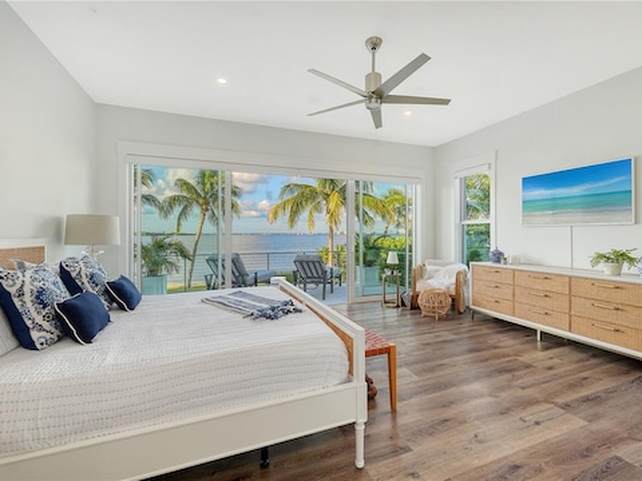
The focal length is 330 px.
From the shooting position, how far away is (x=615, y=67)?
300 cm

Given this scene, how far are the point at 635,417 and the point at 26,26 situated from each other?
5.10m

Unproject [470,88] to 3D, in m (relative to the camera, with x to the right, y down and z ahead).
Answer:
(1.62, -1.64, 3.46)

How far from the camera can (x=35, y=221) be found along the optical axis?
271cm

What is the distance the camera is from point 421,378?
8.55 feet

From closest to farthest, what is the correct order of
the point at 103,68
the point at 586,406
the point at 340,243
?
the point at 586,406
the point at 103,68
the point at 340,243

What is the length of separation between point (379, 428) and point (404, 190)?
449 centimetres

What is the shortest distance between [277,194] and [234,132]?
105cm

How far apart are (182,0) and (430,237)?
190 inches

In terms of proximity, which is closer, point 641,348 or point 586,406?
point 586,406

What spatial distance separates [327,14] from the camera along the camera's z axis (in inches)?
91.5

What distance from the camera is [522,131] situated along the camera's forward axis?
416cm

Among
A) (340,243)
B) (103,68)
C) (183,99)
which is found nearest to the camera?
(103,68)

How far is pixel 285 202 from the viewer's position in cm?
512

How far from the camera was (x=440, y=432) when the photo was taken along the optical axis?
1922 mm

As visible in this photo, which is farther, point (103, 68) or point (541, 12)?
point (103, 68)

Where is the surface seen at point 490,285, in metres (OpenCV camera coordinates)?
(2.17, 0.57, 4.08)

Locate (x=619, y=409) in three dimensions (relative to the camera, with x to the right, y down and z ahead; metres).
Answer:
(2.02, 1.14, 2.12)

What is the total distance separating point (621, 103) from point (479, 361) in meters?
2.94

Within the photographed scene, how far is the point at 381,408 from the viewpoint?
220 centimetres

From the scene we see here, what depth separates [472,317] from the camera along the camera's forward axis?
4348mm

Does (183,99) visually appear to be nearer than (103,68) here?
No

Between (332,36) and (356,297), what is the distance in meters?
3.94
